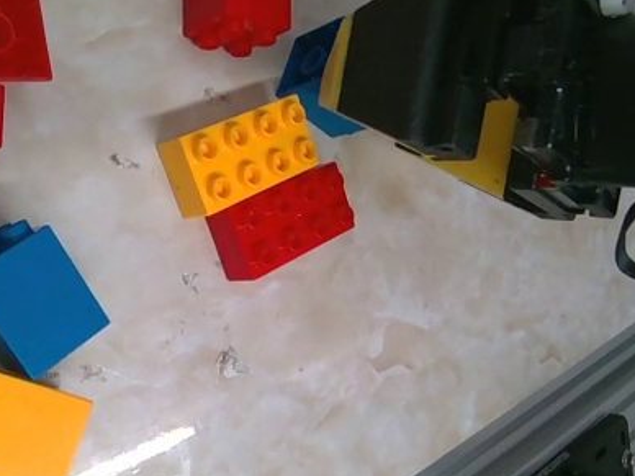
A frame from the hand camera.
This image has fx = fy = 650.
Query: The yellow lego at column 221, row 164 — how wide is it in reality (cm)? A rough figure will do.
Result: 3 centimeters
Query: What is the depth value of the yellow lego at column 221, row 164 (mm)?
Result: Close to 253 millimeters.
